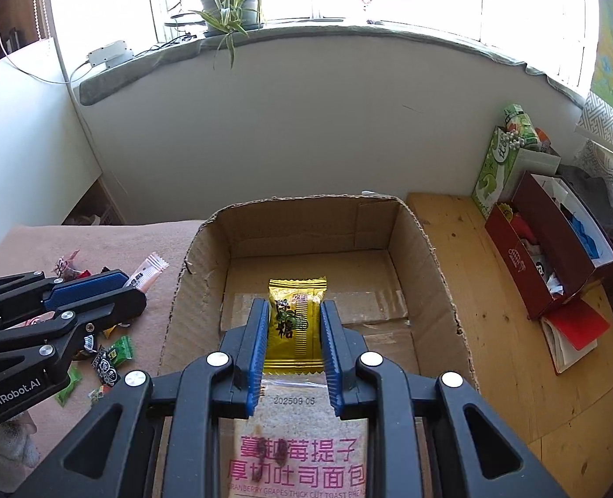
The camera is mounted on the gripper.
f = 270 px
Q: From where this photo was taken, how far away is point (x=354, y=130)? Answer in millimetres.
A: roughly 586 millimetres
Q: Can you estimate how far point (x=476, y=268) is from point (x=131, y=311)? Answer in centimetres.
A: roughly 63.6 centimetres
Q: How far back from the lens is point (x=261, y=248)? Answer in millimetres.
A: roughly 247 millimetres
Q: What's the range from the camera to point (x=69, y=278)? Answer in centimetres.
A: roughly 21.5 centimetres
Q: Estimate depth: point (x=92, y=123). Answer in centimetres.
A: roughly 53.4 centimetres
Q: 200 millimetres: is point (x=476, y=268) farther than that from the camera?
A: yes
